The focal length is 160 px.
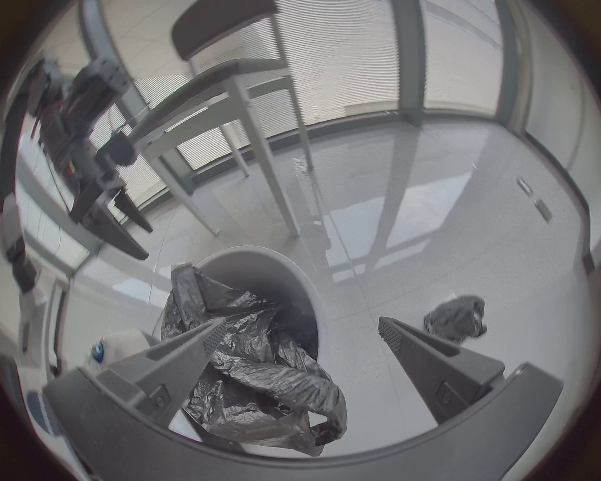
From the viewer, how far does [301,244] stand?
19.08 inches

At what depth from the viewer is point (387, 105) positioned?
2.570 feet

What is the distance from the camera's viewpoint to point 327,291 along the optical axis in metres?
0.392

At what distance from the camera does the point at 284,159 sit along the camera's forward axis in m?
0.780

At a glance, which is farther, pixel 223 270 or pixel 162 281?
pixel 162 281

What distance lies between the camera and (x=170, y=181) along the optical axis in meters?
0.383

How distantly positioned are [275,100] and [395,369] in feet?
3.811

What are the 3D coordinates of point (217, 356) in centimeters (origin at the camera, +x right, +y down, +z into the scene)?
(-9.5, 13.2, 14.9)

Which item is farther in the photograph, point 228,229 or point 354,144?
point 354,144

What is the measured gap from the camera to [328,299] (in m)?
0.381

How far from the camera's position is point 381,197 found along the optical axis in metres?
0.512

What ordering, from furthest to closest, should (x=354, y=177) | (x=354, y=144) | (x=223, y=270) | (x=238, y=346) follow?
(x=354, y=144)
(x=354, y=177)
(x=223, y=270)
(x=238, y=346)

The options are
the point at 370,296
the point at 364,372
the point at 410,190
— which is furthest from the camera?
the point at 410,190

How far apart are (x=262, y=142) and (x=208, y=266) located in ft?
0.760

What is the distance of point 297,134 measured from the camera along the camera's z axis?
2.655ft

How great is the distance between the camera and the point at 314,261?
17.56 inches

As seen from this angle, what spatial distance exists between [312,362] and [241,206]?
0.636 m

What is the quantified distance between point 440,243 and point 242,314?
1.720 feet

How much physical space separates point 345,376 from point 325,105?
1.178 m

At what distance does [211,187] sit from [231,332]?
2.810 ft

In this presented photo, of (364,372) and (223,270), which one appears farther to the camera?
(364,372)

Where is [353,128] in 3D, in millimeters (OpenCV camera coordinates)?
(315, -666, 815)

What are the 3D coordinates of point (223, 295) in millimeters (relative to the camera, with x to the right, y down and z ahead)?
(-109, 77, 210)
